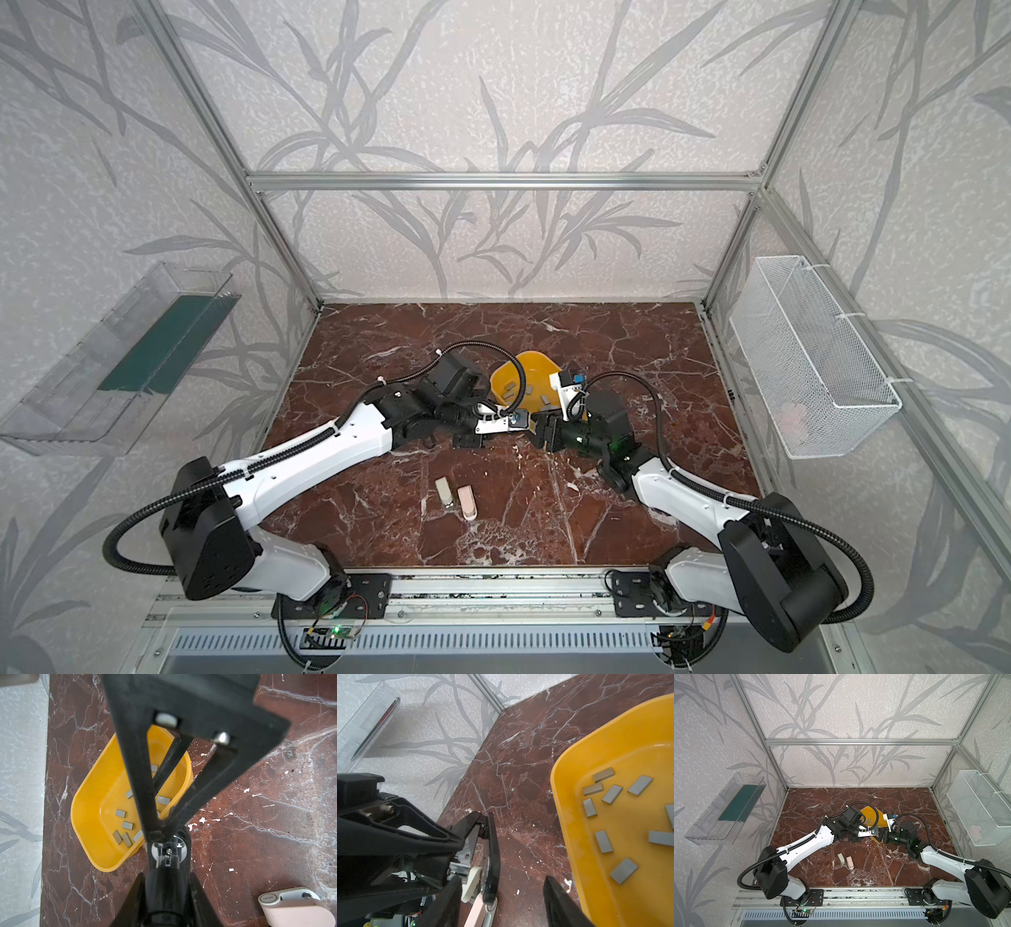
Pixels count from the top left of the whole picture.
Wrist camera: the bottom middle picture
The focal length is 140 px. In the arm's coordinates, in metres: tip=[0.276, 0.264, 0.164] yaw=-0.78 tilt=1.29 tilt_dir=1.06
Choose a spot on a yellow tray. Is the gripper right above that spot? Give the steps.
Yellow tray: pixel (567, 825)
Spot straight below the gripper: (581, 906)
Offset right in the image ≈ 0.029 m (as if seen from straight overhead; perspective puts the point's pixel left of the landing spot)
Offset up in the image ≈ 0.069 m
Image right, in the arm's axes = (cos(yaw), sin(yaw)) = (cos(-0.78), sin(-0.78)) = (0.711, -0.703)
Image up, in the arm's axes = (-sin(yaw), cos(yaw)) = (0.703, 0.711)
Move = offset right × image right + offset up × image up = 0.029 × (0.711, -0.703) + 0.069 × (0.703, 0.711) = (0.069, 0.029) m
Goal = tip + move = (0.276, 0.264) + (0.069, 0.029) = (0.345, 0.293) m
Length of the move = √(0.069² + 0.029²) = 0.075 m
Lined up (within 0.02 m)? 0.075 ≥ 0.02, so no
